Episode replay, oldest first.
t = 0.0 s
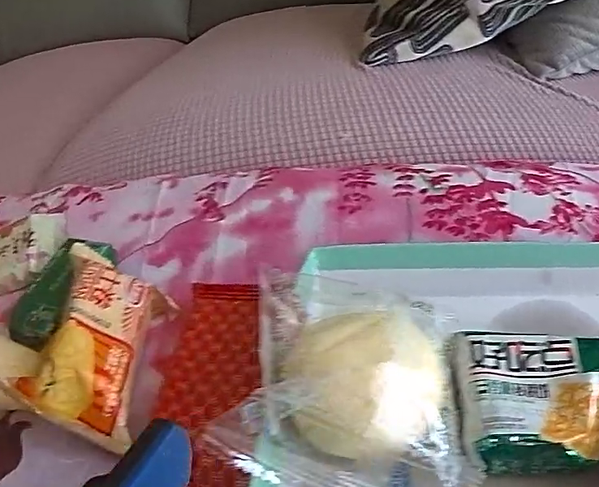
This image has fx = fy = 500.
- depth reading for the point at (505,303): 22.3 centimetres
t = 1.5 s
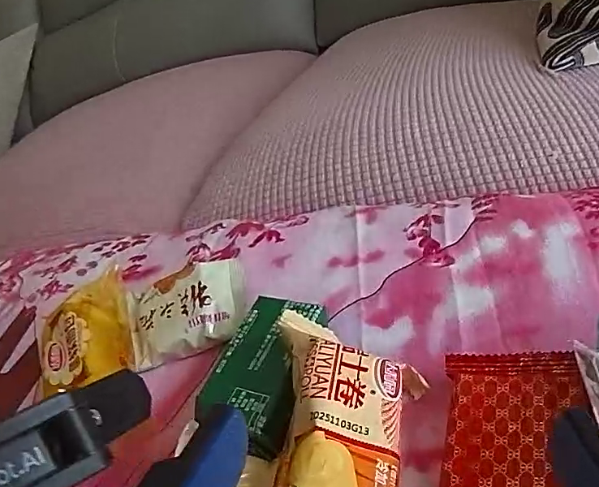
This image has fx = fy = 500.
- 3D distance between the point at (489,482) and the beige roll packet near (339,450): 5.3 centimetres
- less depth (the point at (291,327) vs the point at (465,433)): the point at (465,433)
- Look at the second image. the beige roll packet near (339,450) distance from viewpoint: 14.5 centimetres
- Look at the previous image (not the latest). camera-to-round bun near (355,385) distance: 15.2 centimetres
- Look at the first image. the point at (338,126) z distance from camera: 39.8 centimetres
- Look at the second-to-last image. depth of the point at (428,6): 43.4 centimetres
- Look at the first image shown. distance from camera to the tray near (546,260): 21.6 centimetres
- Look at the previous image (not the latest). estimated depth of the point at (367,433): 14.2 centimetres
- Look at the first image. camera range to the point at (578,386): 15.1 centimetres
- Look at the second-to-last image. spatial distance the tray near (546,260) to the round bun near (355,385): 12.4 centimetres
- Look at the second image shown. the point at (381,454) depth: 14.8 centimetres
